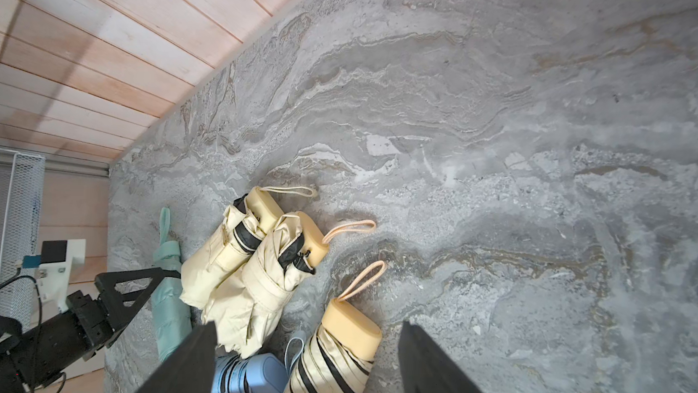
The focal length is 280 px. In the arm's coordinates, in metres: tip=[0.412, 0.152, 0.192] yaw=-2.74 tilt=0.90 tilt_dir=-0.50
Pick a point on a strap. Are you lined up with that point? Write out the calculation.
Strap: pixel (349, 291)
Going straight down, the gripper lands at: (444, 281)
Error right in the image ≈ -0.089 m
Error up in the image ≈ -0.017 m
Image right, in the arm's axes = (cos(yaw), sin(yaw)) = (cos(-2.74), sin(-2.74)) = (-0.920, -0.391)
Image up, in the arm's axes = (-sin(yaw), cos(yaw)) = (0.391, -0.920)
Move = error right · image right + error up · image up = -0.089 · (-0.920, -0.391) + (-0.017) · (0.391, -0.920) = (0.075, 0.050) m
Target = tip + move = (0.412, 0.152) + (0.075, 0.050) = (0.487, 0.202) m
Length of the move = √(0.075² + 0.050²) = 0.090 m
Lined up (within 0.02 m)? 0.090 ≥ 0.02, so no
